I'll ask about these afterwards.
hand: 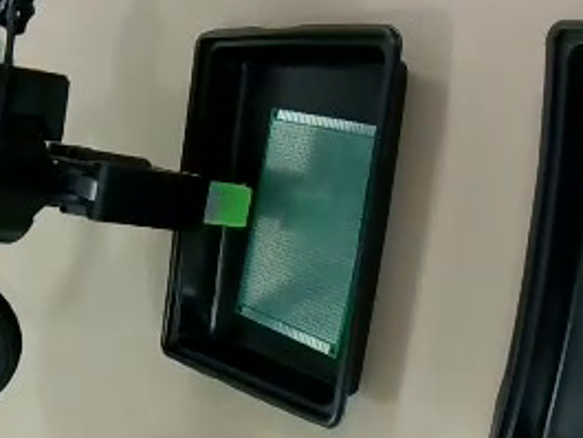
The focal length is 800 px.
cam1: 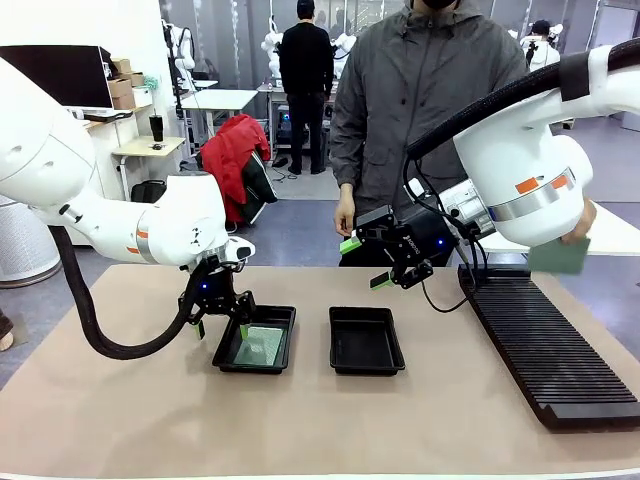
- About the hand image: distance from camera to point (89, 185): 0.365 meters
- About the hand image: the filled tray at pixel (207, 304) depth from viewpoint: 0.460 meters
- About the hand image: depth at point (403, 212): 0.381 meters
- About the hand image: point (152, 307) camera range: 0.515 meters
